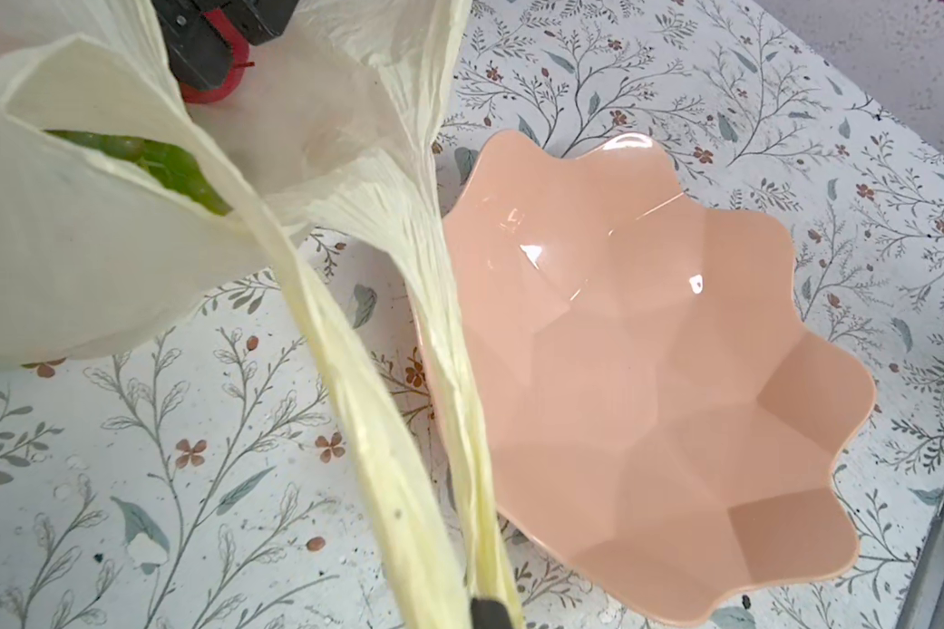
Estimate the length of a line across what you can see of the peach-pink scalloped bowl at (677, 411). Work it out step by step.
Real size ≈ 24.0 cm
Edges: (626, 135), (717, 605)
Size in pixels = √((717 - 626)² + (605 - 135)²) = 479 px
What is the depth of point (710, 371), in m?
0.363
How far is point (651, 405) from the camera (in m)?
0.350
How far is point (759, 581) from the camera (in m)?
0.261
